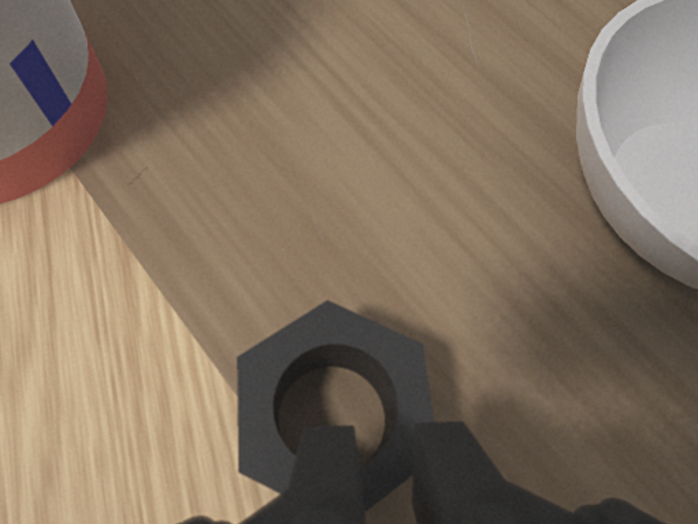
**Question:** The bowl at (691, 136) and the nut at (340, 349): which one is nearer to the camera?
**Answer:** The nut

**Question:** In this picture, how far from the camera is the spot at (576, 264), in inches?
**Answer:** Around 5.7in

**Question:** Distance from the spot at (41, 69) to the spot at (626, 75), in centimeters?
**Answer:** Around 15.1cm

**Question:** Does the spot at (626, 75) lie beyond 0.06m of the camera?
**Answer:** Yes

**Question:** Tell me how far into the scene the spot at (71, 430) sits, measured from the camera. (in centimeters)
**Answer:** Around 11.9cm

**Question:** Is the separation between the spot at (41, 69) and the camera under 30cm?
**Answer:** Yes

